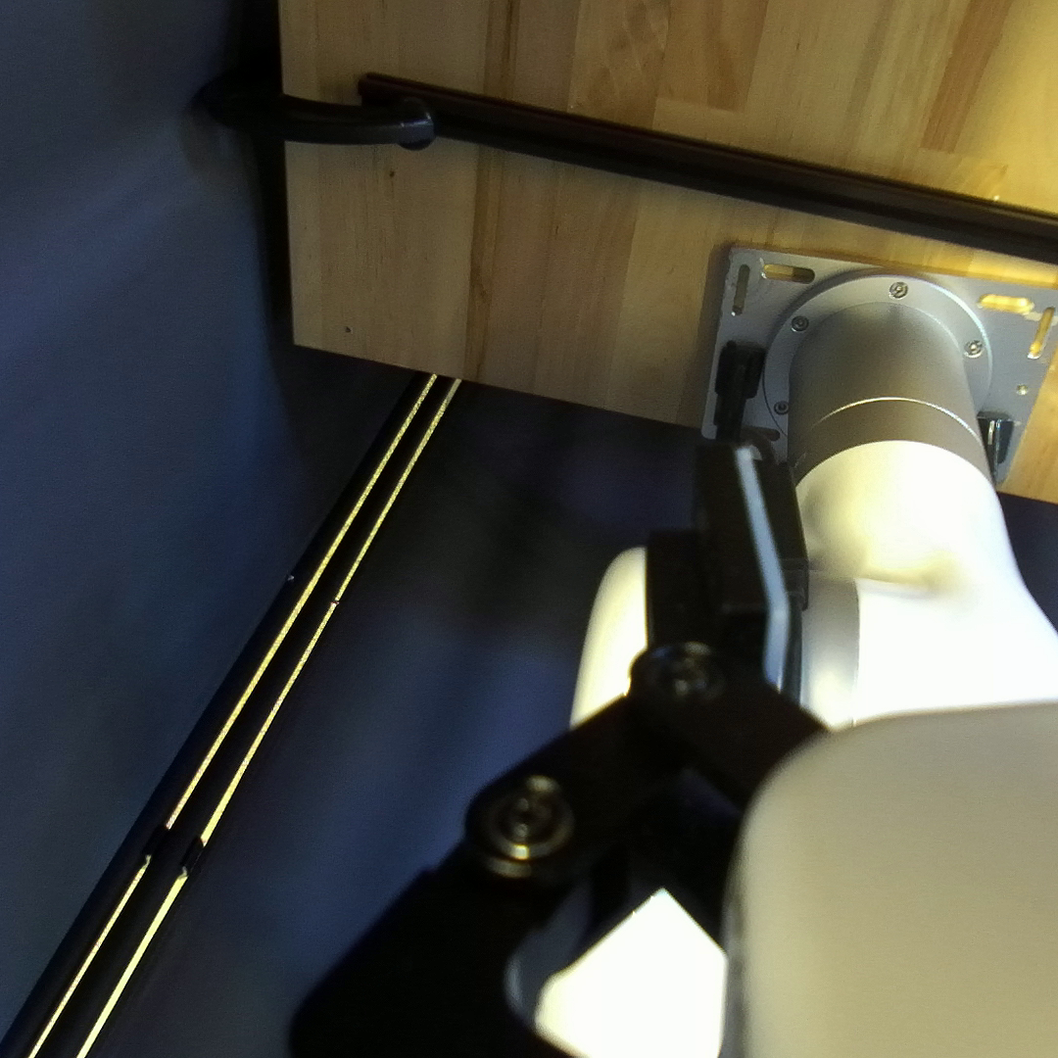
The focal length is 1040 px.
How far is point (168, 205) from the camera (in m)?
0.511
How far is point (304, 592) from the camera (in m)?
0.807
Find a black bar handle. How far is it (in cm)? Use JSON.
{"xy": [261, 112], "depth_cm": 51.8}
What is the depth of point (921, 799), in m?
0.072
